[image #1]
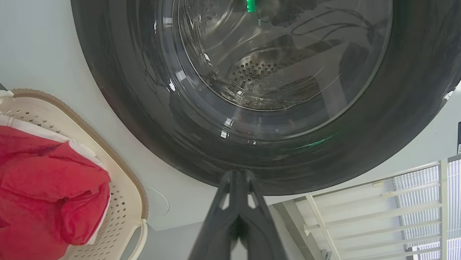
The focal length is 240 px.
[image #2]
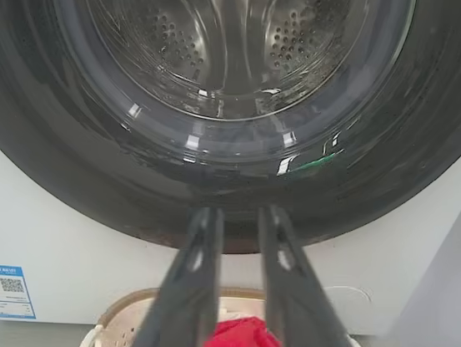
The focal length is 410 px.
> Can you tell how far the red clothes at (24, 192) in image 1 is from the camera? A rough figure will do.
Around 33 centimeters
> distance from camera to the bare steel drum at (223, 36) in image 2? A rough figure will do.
Around 39 centimeters
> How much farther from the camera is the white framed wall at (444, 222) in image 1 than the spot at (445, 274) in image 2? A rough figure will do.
71 centimeters
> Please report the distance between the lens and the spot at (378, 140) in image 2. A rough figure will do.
Around 38 centimeters
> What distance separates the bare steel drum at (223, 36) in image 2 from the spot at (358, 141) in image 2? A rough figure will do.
Around 17 centimeters
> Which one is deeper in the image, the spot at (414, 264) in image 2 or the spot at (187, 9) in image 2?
The spot at (414, 264) in image 2
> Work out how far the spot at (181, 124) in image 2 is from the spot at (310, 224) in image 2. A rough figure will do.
Around 17 centimeters
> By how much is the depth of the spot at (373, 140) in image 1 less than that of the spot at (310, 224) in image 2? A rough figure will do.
8 centimeters
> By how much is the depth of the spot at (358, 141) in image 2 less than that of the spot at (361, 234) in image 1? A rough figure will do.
140 centimeters
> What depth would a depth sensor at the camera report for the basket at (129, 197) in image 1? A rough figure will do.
Around 48 centimeters
